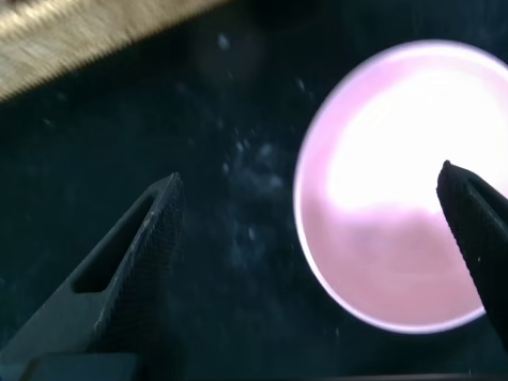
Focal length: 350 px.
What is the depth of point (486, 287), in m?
0.094
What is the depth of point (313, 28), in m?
0.227
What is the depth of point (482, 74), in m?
0.180
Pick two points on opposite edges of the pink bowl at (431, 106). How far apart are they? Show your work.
Physical span ≈ 14.9 cm
Edges: (335, 300), (507, 68)
Span in the image = √((507 - 335)² + (300 - 68)²) = 289 px
